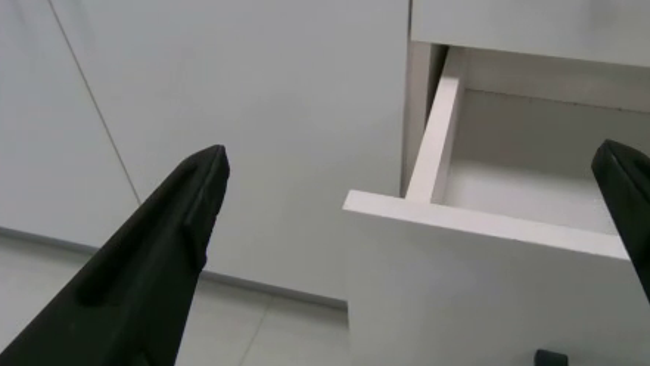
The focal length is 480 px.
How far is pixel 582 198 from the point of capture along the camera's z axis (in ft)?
1.675

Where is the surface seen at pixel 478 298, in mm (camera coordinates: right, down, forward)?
(102, 78, 313)

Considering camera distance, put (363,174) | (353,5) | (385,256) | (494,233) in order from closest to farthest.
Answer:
(494,233) → (385,256) → (353,5) → (363,174)

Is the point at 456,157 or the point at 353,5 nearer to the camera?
the point at 353,5

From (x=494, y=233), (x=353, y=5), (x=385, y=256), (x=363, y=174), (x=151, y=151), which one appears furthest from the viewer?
(x=151, y=151)

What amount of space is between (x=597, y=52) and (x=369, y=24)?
200 mm

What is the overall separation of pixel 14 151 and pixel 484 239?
70.1 cm

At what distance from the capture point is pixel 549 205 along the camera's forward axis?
0.508m

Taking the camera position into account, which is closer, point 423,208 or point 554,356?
point 423,208

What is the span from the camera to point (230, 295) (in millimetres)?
825

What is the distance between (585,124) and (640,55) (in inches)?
9.29

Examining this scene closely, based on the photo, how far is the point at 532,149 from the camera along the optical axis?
57.3cm

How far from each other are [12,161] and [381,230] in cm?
66.2

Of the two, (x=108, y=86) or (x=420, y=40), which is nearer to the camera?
(x=420, y=40)

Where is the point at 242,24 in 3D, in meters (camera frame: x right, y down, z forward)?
(-0.079, -0.153, 0.482)

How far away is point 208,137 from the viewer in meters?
0.592

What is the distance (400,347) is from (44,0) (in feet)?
1.649

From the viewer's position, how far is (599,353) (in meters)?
0.315

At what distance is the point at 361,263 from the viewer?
32.3 centimetres

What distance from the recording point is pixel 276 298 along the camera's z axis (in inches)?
32.00

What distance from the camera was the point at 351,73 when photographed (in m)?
0.475

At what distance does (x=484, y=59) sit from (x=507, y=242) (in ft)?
1.393

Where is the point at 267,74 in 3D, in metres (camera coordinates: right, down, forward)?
(-0.058, -0.111, 0.508)
